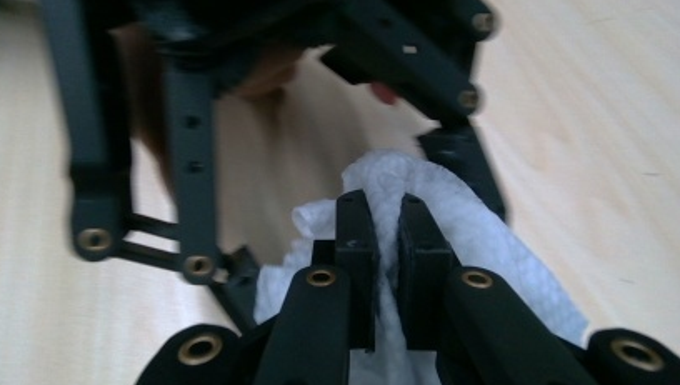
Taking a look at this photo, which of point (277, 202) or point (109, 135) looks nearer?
point (109, 135)

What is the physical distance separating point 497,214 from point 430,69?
0.04 metres

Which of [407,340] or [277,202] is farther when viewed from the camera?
[277,202]

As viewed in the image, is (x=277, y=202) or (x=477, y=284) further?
(x=277, y=202)

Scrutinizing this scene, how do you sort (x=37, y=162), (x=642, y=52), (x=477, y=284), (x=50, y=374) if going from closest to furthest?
(x=477, y=284), (x=50, y=374), (x=37, y=162), (x=642, y=52)

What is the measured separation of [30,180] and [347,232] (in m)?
0.15

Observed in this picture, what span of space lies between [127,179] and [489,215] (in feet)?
0.29

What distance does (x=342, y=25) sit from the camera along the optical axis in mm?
93

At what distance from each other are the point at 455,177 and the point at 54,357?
0.14 meters

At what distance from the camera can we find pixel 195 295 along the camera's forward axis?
127 mm

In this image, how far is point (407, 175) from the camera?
96 millimetres

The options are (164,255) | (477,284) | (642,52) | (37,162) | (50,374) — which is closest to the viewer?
(477,284)

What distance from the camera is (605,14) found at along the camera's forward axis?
0.693 ft

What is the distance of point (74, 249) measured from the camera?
81 mm

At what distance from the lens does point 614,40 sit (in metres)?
0.20

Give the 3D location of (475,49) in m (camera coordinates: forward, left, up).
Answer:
(0.108, -0.041, 0.043)

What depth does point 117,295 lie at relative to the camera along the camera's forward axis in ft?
0.42

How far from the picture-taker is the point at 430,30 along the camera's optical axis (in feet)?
0.34

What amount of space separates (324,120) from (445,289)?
0.378 feet

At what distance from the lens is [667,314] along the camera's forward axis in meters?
0.13

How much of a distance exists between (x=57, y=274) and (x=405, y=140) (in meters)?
0.14

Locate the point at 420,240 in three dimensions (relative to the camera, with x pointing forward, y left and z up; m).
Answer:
(0.074, -0.017, -0.010)

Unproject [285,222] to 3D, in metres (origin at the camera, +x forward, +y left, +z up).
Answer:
(0.142, 0.021, -0.012)
